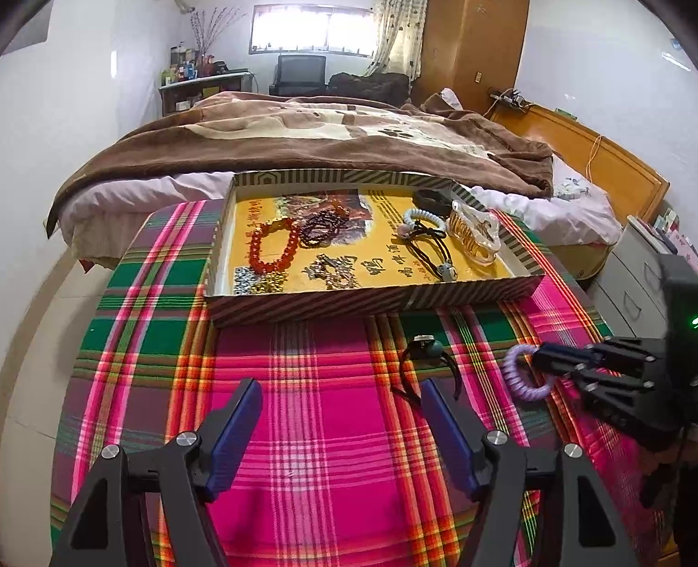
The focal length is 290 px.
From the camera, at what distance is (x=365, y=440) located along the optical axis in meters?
0.15

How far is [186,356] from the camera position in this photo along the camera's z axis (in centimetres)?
17.7

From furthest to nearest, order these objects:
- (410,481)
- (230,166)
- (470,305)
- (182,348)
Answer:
(230,166) → (470,305) → (182,348) → (410,481)

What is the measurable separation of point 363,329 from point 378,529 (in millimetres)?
144

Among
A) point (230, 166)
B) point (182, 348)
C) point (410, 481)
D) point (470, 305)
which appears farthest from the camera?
point (230, 166)

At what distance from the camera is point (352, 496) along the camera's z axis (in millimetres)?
126

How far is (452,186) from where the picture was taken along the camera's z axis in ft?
1.35

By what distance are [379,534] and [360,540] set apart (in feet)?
0.04

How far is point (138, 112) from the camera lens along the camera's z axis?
132.7 centimetres

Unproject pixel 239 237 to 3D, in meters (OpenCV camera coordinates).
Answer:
(-0.116, -0.050, 0.284)

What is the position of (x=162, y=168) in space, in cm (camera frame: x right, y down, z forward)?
(-39.5, -25.6, 47.8)

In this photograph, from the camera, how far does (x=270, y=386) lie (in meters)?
0.17

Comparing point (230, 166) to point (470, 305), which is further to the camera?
point (230, 166)

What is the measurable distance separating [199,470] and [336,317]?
166mm

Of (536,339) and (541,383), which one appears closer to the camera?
(541,383)

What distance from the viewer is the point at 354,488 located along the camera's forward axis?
0.426ft

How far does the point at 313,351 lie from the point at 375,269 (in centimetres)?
10.4

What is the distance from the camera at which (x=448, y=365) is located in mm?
201

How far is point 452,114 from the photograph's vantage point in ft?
5.08

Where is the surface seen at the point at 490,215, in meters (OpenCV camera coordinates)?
(0.170, -0.085, 0.308)

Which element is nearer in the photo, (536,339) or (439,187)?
(536,339)

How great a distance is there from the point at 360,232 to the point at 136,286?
241mm

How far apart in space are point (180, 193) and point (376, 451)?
0.56m
